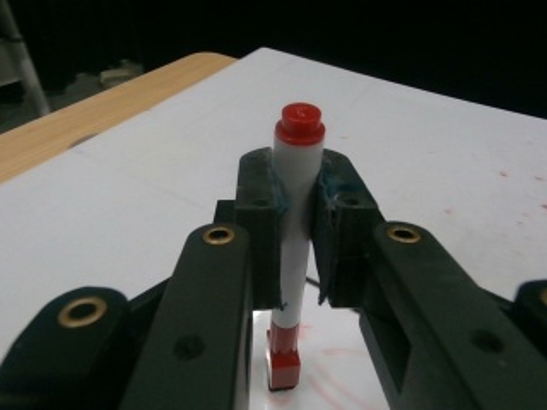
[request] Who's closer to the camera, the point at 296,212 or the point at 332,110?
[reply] The point at 296,212.
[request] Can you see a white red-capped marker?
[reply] Yes.
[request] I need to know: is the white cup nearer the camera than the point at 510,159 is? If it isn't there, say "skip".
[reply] skip
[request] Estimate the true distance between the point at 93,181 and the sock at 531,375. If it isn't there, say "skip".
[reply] skip
